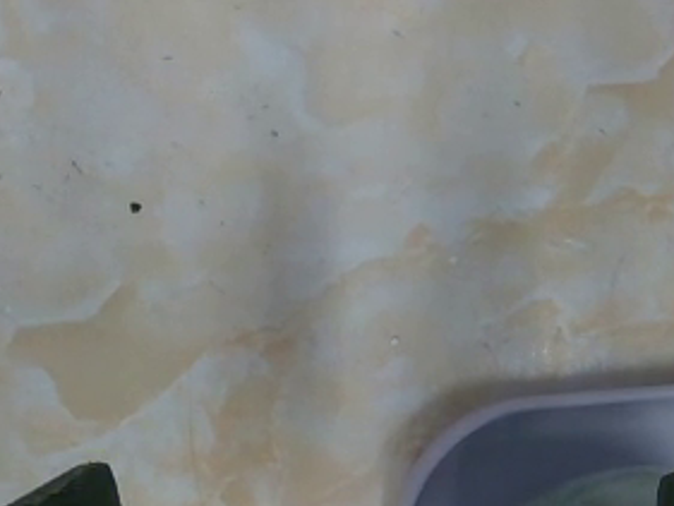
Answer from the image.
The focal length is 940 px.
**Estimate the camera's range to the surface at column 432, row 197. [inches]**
9.1 inches.

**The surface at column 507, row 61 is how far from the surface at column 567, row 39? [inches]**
My estimate is 0.6 inches.

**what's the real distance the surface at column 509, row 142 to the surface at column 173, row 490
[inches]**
Approximately 4.6 inches.

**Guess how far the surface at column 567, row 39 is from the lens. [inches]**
I'd estimate 9.2 inches.

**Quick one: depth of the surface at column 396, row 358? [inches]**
Close to 9.0 inches.

